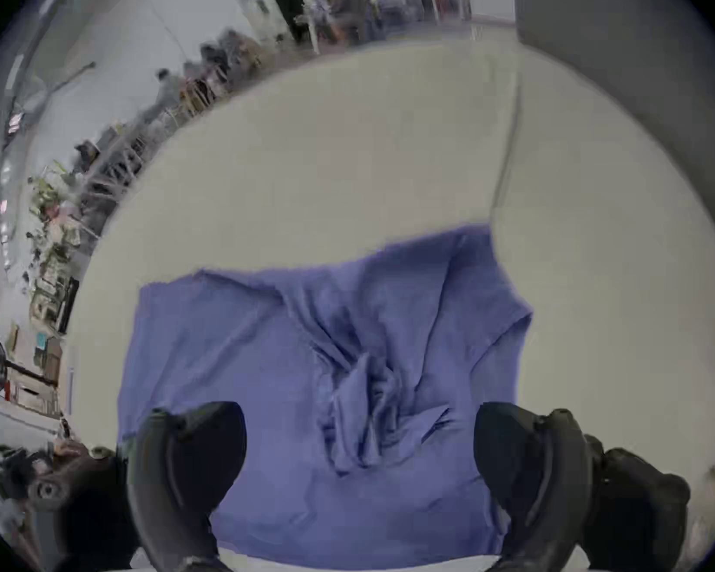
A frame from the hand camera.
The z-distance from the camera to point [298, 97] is 22.6 in.
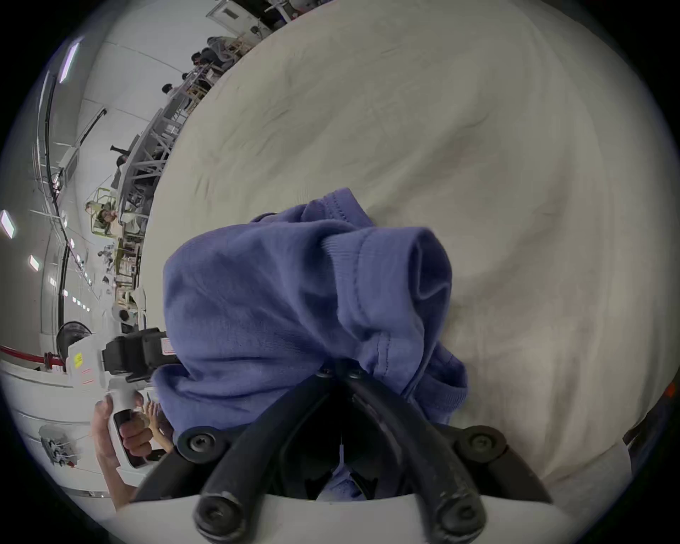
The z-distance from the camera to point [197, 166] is 11.9 in.
